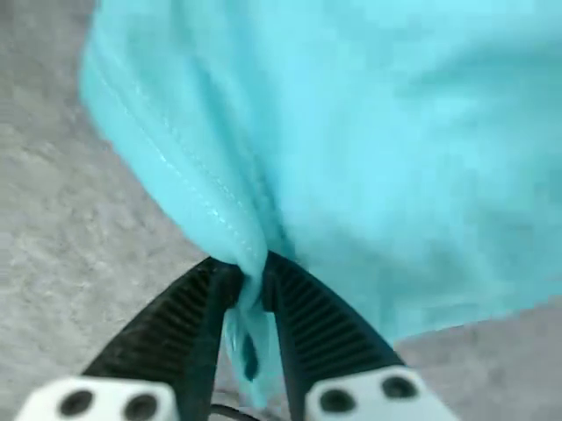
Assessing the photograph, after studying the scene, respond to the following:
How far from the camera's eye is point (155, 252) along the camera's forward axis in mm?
135

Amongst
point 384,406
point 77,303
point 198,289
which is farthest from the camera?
point 77,303

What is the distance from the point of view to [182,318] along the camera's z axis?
96mm

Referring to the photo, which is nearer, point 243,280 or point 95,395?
point 95,395

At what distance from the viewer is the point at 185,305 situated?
0.329 feet

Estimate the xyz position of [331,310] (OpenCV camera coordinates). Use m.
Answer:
(0.014, 0.027, 0.101)

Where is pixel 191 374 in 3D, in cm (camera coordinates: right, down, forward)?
(-1.7, 3.5, 8.2)

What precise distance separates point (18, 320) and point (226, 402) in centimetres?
8.5

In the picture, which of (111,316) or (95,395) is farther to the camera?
(111,316)

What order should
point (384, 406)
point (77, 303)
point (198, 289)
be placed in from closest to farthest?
point (384, 406), point (198, 289), point (77, 303)

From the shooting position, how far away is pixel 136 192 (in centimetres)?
12.5

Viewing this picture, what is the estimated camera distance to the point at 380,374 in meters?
0.08

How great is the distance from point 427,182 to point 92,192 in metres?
0.10

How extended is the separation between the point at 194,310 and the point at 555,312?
12.8cm

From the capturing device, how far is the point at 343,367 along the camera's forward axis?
0.09 metres

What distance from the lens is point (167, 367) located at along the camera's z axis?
0.08m

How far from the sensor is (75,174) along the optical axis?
123mm

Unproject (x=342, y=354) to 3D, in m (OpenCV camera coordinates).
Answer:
(0.015, 0.033, 0.088)

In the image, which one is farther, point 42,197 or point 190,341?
point 42,197

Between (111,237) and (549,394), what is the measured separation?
18.0cm

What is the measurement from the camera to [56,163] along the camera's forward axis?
121mm

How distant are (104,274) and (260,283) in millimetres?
56
